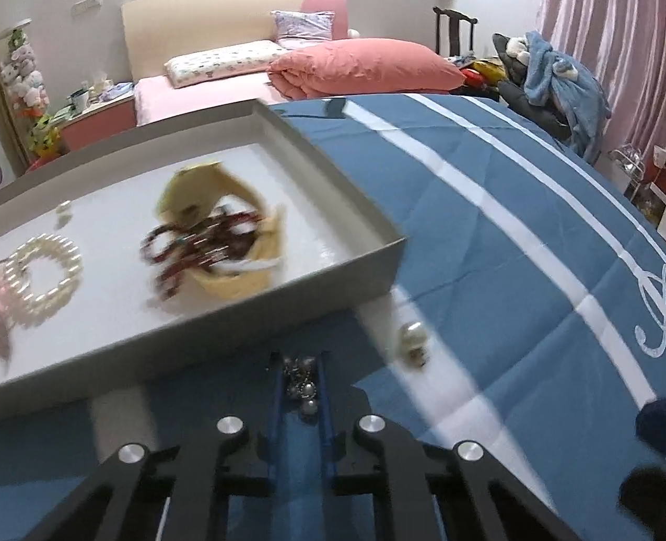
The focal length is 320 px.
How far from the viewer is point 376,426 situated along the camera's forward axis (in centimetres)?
7.6

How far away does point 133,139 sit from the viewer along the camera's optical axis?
213mm

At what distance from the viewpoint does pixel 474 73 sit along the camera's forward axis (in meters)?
1.704

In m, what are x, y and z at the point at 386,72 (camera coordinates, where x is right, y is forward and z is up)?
(0.210, 0.992, 0.714)

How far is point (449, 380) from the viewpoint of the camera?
5.03 inches

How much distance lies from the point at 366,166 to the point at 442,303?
5.18 inches

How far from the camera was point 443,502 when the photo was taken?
0.061m

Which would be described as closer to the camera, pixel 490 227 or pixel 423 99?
pixel 490 227

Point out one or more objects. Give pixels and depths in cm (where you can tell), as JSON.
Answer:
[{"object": "pearl earring", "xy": [414, 342], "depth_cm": 13.2}, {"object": "white pearl bracelet", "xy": [46, 274]}, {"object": "grey shallow box", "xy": [281, 305], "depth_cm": 11.7}, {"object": "dark red bead string", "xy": [192, 248]}]

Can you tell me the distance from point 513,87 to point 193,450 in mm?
2144

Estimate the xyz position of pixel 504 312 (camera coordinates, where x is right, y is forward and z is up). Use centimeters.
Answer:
(9.3, 15.5, -2.1)

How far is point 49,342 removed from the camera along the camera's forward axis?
11.5cm

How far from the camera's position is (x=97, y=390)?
0.328 ft

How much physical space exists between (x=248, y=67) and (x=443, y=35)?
157.4cm

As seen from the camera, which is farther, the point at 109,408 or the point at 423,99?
the point at 423,99

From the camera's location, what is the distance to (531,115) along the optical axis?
1367 millimetres

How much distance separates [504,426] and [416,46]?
4.746ft
